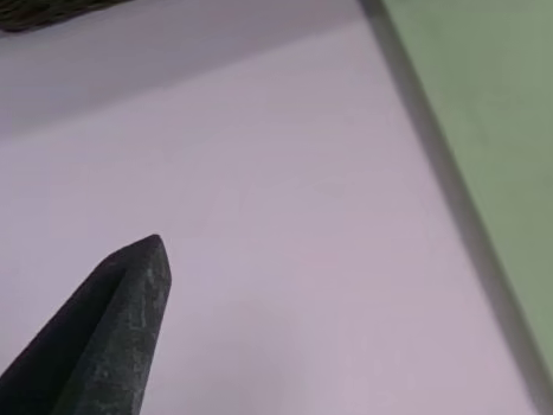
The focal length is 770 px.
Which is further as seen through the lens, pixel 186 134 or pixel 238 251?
pixel 186 134

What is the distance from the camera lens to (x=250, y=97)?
0.350 metres

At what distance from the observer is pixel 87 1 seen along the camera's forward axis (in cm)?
36.6

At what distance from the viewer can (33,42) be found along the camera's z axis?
0.374 m

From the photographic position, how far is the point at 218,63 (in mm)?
359

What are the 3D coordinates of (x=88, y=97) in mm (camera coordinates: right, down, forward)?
(-81, -47, 359)

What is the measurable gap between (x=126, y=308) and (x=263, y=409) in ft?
0.658

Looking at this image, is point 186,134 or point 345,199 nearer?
point 345,199

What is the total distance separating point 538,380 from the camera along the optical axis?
286 millimetres

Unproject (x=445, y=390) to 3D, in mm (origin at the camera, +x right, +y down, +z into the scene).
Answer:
(67, 72, 289)

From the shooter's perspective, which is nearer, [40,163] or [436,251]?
[436,251]

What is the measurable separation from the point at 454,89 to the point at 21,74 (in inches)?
7.59

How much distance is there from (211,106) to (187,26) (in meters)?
0.043

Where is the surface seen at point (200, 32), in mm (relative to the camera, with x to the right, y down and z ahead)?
(-32, -78, 367)

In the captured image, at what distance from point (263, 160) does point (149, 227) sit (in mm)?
55

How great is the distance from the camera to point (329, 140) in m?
0.337

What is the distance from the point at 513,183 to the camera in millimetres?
318

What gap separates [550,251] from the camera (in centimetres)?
30.4

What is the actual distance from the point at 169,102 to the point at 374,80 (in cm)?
9.1

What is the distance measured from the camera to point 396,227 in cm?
31.8

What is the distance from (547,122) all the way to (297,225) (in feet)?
0.387
